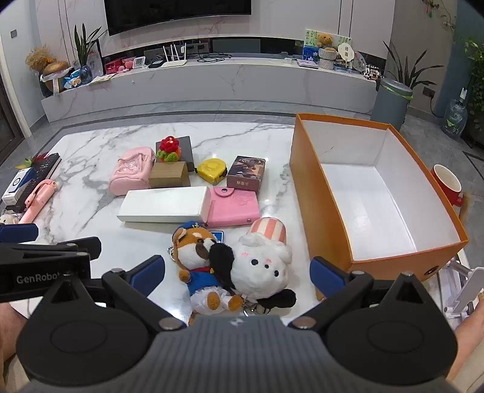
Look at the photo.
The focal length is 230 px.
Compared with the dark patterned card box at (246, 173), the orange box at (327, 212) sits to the right in the photo.
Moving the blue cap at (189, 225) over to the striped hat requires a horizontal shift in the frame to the right.
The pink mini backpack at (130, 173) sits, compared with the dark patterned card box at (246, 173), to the left in the photo.
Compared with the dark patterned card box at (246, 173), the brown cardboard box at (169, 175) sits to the left in the photo.
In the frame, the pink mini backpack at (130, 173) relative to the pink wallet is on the left.
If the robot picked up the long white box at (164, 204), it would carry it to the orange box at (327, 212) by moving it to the right in the frame.
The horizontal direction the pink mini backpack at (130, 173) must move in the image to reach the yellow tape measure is right.
